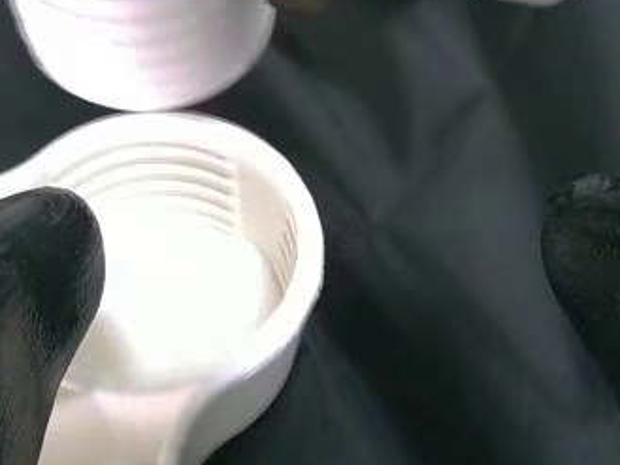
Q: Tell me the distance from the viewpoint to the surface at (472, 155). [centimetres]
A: 23.1 cm
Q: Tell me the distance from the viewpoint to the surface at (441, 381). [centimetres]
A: 19.6 cm
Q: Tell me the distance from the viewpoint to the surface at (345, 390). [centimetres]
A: 19.2 cm
